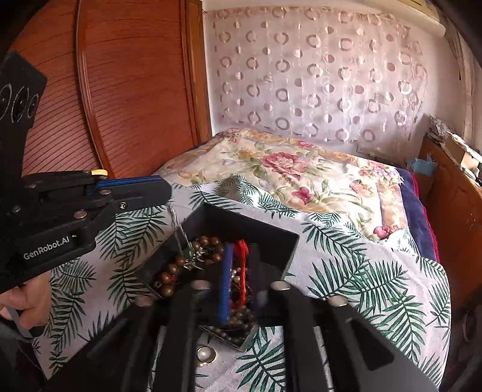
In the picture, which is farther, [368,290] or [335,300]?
[368,290]

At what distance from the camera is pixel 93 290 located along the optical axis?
189 millimetres

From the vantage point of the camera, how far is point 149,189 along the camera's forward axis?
0.111 meters

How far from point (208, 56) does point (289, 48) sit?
93.8 centimetres

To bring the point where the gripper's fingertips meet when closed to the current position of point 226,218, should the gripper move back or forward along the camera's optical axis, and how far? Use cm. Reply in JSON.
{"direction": "forward", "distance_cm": 9.8}

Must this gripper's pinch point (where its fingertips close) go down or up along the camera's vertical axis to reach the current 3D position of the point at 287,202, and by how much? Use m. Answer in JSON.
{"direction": "up", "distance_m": 0.040}

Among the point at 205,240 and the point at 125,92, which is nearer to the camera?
the point at 205,240

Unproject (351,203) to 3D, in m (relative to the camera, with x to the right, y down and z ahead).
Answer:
(0.501, 0.001, 0.728)

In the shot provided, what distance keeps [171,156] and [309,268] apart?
3.712 feet

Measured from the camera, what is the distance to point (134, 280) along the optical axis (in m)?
0.210

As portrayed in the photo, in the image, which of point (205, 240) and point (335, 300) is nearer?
point (335, 300)

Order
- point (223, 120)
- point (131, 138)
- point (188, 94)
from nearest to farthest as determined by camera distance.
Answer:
point (131, 138)
point (188, 94)
point (223, 120)

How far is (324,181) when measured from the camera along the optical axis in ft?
2.862

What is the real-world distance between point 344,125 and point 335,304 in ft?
6.533

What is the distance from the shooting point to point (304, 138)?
6.094 ft

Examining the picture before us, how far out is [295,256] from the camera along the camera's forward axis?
0.768 ft

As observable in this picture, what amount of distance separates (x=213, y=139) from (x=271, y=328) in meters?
1.291

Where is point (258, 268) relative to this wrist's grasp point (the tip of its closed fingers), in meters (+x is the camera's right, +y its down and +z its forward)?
(0.009, -0.001, -0.034)

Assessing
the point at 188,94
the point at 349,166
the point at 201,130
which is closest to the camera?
the point at 349,166

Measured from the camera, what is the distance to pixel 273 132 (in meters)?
1.969

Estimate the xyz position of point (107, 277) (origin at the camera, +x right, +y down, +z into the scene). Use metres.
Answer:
(-0.199, 0.111, 0.210)

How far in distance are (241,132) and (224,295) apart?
1364mm

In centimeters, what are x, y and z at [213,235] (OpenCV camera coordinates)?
(-3.6, 4.4, 25.0)

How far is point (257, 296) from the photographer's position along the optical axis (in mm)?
75

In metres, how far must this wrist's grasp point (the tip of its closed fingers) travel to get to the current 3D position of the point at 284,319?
0.070

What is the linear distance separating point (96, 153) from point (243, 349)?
0.931 metres

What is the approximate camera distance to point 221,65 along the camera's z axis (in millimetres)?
1684
